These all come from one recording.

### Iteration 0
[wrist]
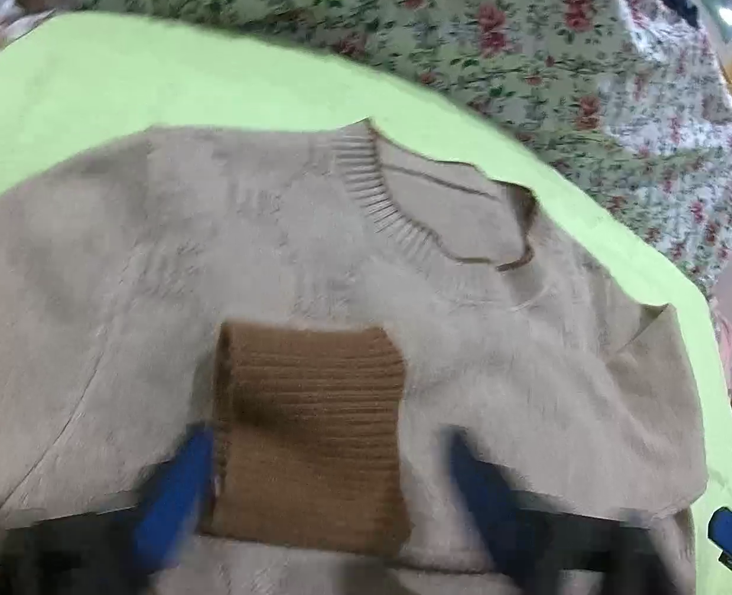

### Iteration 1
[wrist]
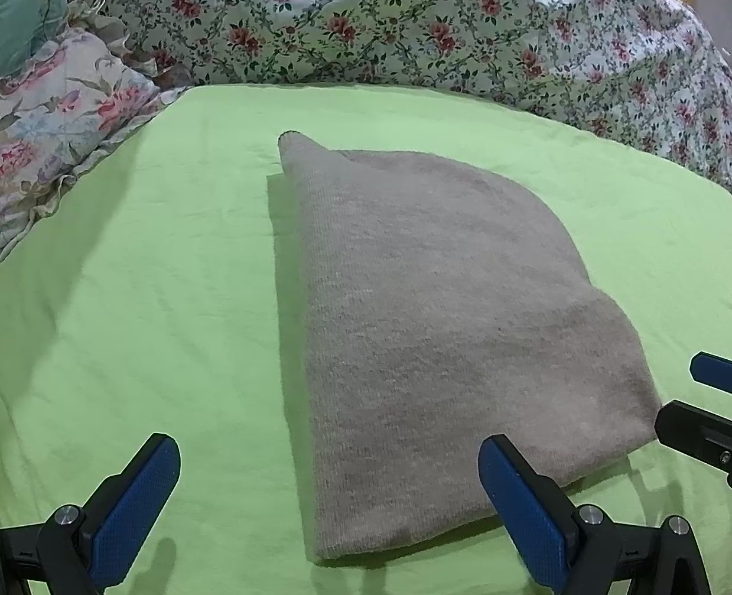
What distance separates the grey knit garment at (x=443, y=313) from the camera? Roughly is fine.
About 0.20 m.
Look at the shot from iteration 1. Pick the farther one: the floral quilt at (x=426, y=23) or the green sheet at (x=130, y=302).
The floral quilt.
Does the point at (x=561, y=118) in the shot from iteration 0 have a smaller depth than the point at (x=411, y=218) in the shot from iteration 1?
No.
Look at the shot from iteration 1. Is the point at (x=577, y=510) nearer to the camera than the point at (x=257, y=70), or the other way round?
The point at (x=577, y=510).
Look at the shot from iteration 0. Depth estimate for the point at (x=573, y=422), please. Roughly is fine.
About 0.18 m.
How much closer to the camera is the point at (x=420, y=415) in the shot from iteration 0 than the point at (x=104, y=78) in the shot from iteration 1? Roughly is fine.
0.20 m.
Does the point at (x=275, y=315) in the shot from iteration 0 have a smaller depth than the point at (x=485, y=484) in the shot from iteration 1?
No.
